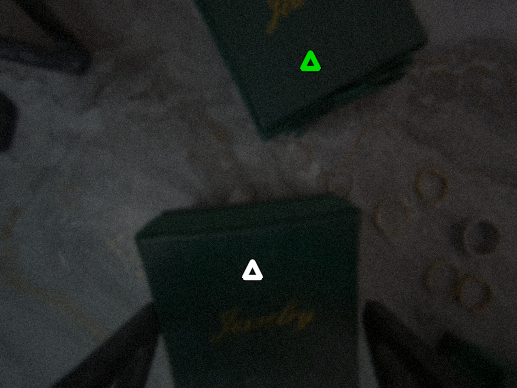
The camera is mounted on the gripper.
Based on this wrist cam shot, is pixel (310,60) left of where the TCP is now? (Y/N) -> N
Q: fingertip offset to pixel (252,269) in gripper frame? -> left: 0.005 m; up: 0.027 m; back: 0.001 m
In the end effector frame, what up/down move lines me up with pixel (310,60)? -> up: 0.093 m
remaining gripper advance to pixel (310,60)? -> 0.049 m
